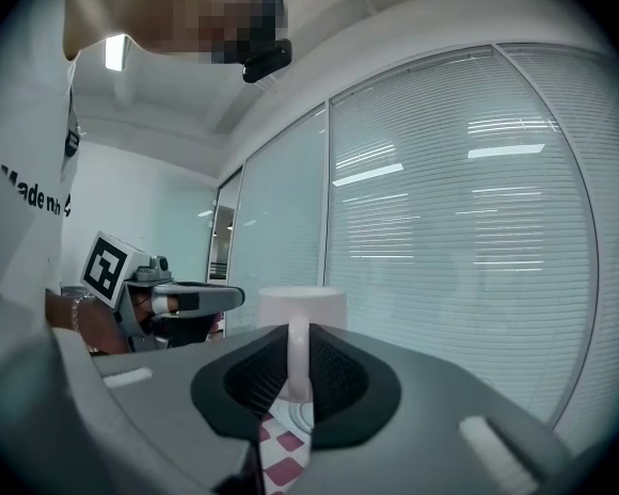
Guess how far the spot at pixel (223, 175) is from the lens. Roughly 2.318 metres.
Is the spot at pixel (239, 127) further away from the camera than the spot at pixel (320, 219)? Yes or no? Yes.
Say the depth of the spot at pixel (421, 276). Roughly 0.500 metres.
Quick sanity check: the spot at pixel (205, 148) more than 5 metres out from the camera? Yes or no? No.
